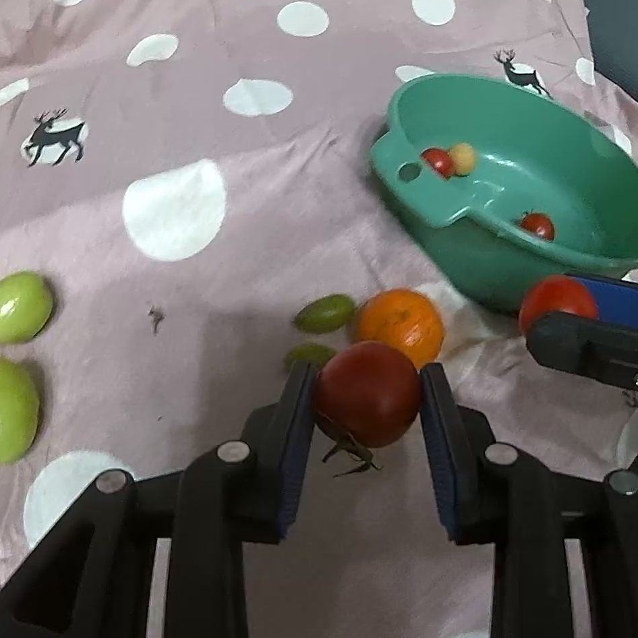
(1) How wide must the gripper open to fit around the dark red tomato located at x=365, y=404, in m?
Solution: 0.028 meters
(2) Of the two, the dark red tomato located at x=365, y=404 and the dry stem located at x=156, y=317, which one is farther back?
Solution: The dry stem
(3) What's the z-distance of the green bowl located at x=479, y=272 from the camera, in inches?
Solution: 8.7 inches
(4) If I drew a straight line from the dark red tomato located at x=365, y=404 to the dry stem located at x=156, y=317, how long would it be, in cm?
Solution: 15.6 centimeters
